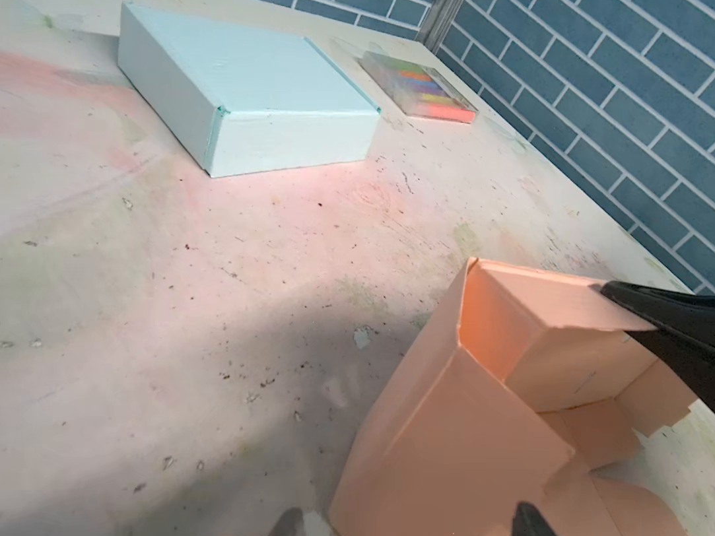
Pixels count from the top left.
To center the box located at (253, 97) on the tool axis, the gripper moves 92 mm to the left and 52 mm up.
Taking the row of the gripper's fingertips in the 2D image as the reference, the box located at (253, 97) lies above it.
